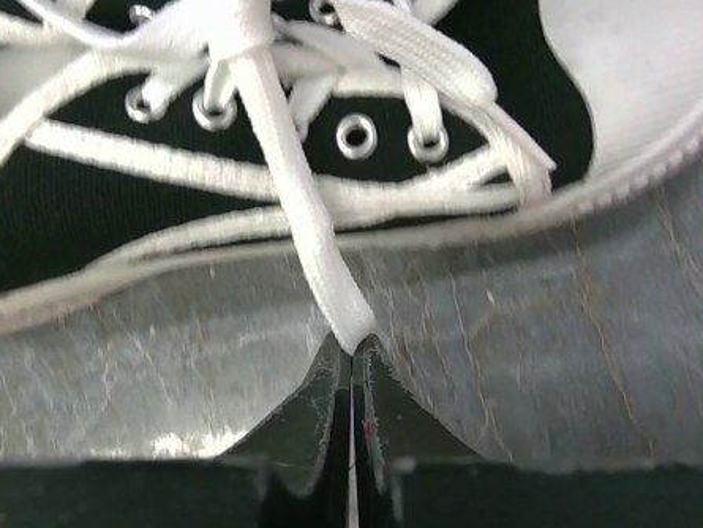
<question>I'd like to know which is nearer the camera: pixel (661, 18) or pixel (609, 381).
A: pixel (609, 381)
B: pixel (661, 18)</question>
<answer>B</answer>
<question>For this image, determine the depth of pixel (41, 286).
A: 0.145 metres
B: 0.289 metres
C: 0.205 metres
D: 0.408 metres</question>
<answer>A</answer>
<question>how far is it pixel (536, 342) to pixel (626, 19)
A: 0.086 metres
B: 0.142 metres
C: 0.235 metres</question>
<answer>A</answer>
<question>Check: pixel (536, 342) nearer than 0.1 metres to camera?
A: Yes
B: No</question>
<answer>B</answer>
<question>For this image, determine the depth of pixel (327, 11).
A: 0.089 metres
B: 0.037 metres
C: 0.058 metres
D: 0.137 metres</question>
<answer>D</answer>
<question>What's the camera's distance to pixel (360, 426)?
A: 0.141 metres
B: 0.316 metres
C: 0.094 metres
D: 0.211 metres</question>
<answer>C</answer>
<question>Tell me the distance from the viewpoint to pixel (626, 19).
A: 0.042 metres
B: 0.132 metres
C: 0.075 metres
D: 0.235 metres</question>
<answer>B</answer>
